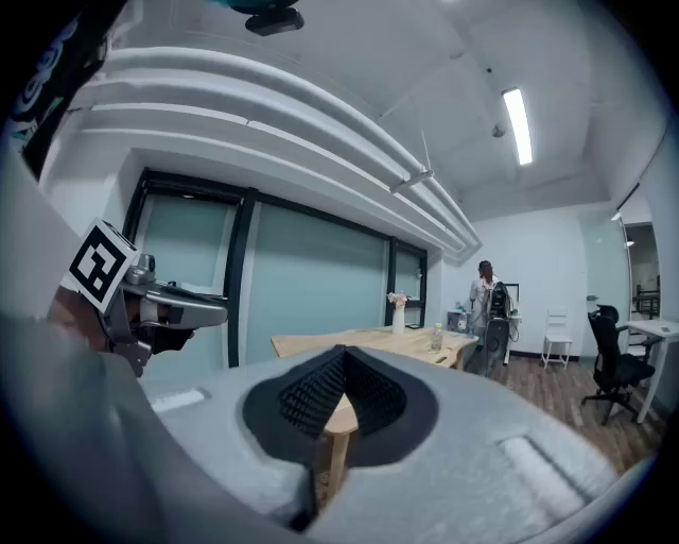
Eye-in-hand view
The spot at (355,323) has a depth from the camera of 1.74 metres.
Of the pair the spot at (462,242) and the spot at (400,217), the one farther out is the spot at (462,242).
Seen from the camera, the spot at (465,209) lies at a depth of 2.81 metres.
